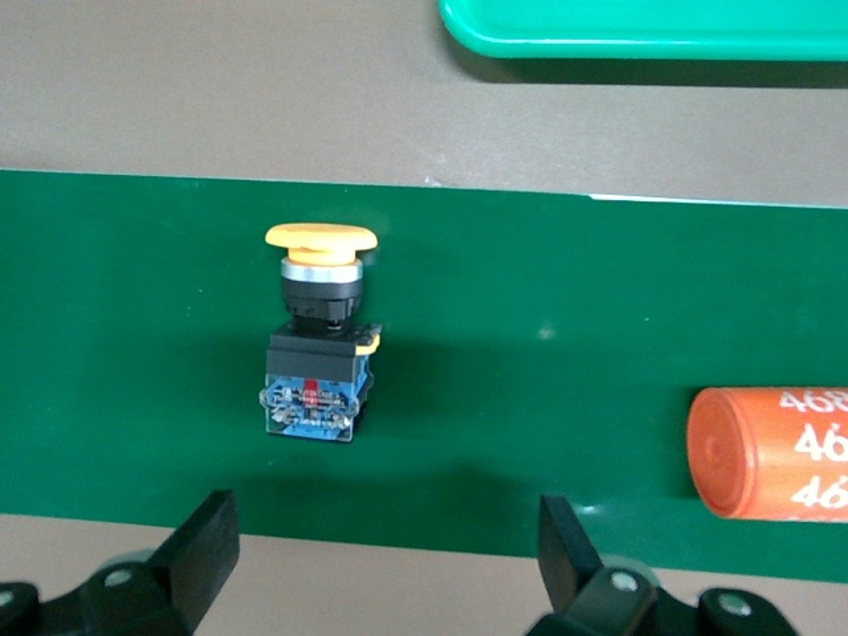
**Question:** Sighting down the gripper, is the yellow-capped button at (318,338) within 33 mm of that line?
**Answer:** Nope

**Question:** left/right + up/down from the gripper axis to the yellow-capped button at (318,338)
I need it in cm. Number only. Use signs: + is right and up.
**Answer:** -2.7, 5.1

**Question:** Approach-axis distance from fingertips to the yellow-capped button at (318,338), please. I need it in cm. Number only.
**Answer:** 2.4

